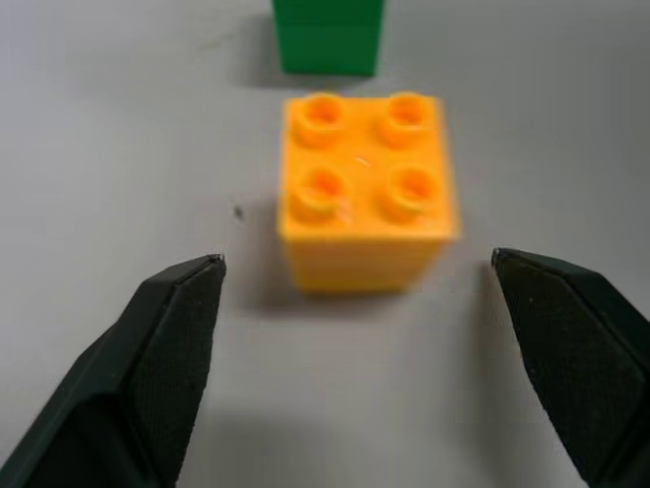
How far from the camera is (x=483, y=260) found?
0.344 feet

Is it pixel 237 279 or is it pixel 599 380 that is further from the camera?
pixel 237 279

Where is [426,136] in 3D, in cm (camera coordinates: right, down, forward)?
(2.1, -2.3, 8.5)

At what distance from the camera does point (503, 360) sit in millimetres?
96

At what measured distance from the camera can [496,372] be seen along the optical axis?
0.094 meters

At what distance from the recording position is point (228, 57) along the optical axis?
0.447ft

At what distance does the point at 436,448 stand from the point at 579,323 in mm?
41

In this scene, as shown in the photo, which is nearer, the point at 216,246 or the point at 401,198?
the point at 401,198

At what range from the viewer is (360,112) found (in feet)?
0.293

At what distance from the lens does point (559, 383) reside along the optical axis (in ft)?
0.239

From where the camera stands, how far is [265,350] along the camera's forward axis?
95 mm

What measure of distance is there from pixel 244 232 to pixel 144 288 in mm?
39

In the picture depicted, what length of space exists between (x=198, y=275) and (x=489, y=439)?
0.072 m

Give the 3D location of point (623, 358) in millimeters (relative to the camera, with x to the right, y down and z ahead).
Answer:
(44, 17, 58)

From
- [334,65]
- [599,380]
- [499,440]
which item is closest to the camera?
[599,380]

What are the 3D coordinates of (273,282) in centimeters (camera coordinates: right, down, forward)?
(-1.3, 0.9, 10.3)

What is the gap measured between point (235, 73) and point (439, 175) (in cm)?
8.3

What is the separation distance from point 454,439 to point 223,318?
0.060 m

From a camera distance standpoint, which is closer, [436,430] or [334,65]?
[436,430]

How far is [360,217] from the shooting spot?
7.8 centimetres

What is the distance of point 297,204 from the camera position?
7.8cm

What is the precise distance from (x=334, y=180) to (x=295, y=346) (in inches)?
1.63

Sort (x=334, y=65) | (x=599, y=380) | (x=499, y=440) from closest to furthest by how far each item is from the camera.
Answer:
(x=599, y=380), (x=499, y=440), (x=334, y=65)
